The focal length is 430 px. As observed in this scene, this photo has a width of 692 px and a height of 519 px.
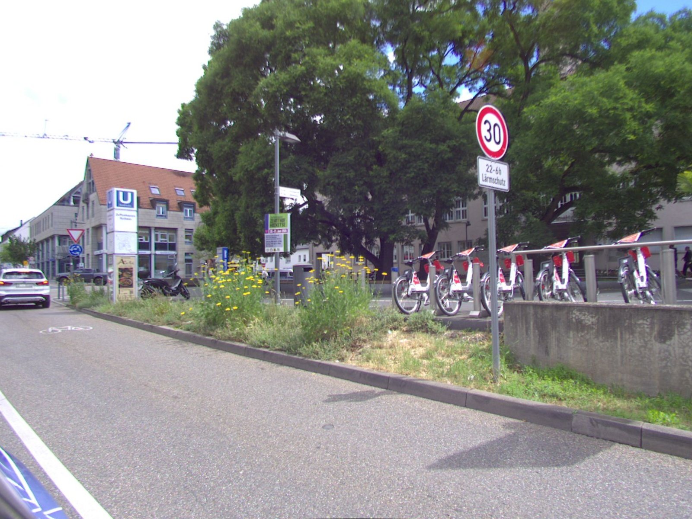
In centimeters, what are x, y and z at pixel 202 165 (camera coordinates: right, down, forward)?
(-698, -445, 2132)

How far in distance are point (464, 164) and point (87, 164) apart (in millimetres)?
60163

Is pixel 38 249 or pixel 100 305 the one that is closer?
pixel 100 305

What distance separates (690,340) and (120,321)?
1205 centimetres

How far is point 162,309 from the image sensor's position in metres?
10.6

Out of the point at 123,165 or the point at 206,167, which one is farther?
the point at 123,165

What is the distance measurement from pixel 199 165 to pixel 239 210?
4.27 metres

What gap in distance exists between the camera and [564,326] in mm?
4879

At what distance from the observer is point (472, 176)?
16.3m

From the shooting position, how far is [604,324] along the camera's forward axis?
4.61 metres

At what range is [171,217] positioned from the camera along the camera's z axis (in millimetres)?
60746

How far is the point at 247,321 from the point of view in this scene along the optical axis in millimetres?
8267

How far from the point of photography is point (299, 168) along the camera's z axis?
1737 centimetres

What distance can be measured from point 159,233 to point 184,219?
3.83 meters

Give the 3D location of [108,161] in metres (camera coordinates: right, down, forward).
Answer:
(-33.35, -13.41, 61.92)

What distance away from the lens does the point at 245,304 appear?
26.7 ft

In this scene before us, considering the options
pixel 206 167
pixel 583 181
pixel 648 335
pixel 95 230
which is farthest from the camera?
pixel 95 230

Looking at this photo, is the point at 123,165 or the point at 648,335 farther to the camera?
the point at 123,165

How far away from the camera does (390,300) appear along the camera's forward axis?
742cm

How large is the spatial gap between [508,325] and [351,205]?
1138 centimetres

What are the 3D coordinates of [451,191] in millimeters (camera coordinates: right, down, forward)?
(3864, -2406, 15657)

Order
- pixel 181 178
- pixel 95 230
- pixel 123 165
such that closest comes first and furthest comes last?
pixel 95 230 < pixel 123 165 < pixel 181 178

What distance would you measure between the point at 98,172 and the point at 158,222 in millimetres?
10261
